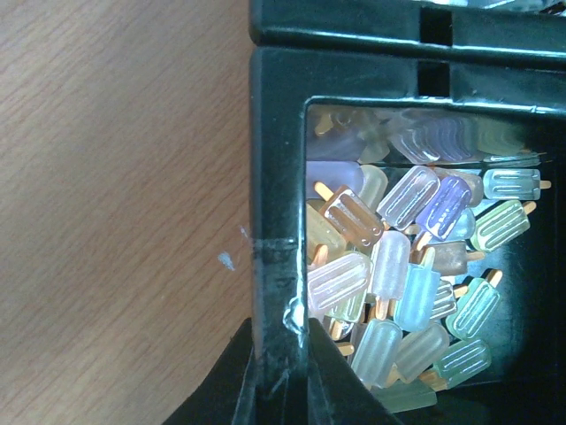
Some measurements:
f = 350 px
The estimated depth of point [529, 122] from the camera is 78 mm.
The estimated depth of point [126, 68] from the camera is 128 mm.
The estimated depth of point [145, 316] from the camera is 130 mm.
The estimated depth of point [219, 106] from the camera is 135 mm.
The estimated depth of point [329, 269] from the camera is 128 mm.
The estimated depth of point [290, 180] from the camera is 59 mm.
